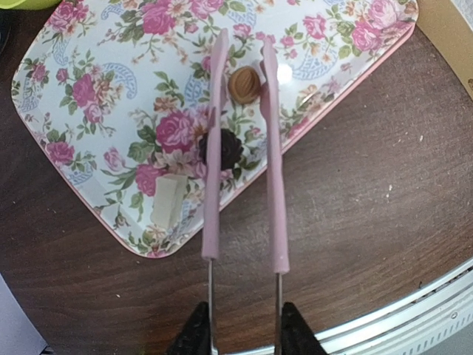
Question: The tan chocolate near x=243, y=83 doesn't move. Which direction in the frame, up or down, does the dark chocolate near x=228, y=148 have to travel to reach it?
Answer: Up

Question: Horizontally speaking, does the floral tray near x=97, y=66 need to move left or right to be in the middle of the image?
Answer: Right

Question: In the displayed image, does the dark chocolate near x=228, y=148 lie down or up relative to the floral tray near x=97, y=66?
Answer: Down

